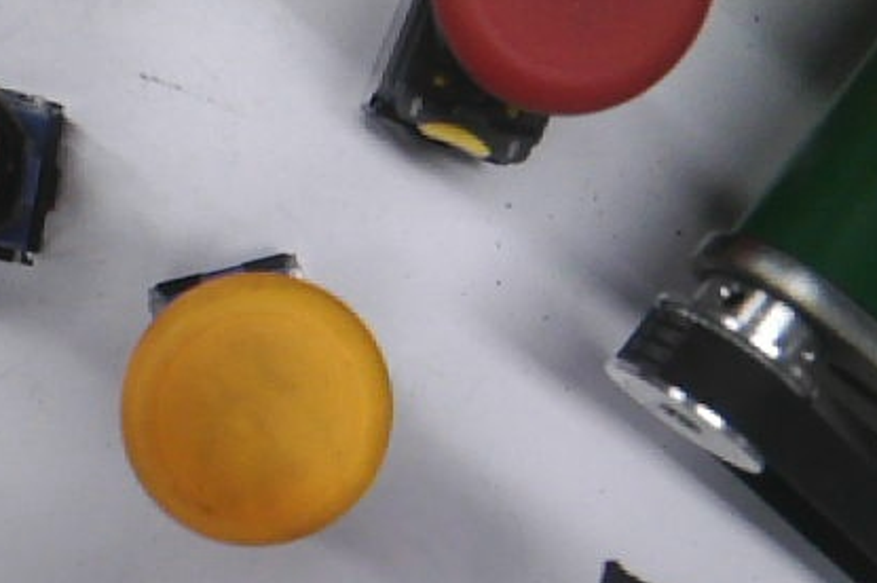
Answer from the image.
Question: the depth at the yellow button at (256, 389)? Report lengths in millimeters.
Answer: The yellow button at (256, 389) lies at roughly 142 millimeters from the camera.

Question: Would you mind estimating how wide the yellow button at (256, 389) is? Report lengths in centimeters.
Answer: A grasp on the yellow button at (256, 389) requires a jaw opening of about 3.7 centimeters.

